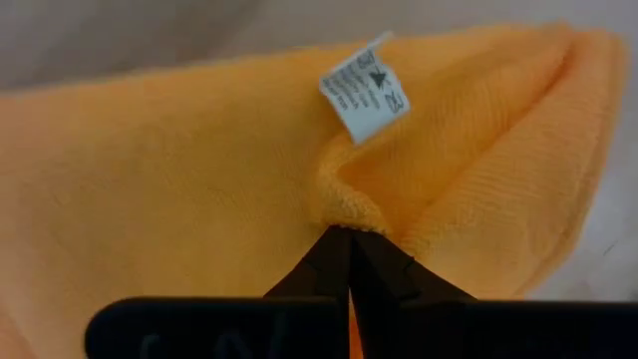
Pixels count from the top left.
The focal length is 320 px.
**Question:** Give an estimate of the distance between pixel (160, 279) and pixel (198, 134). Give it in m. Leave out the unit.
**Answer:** 0.051

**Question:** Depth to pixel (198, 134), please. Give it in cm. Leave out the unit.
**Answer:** 9.2

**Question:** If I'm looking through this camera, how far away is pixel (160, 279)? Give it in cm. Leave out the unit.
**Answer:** 10.6

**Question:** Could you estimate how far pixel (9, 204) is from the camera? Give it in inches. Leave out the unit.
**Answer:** 3.4

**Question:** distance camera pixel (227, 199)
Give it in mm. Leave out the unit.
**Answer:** 101

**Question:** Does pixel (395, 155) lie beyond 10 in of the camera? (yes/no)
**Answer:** No

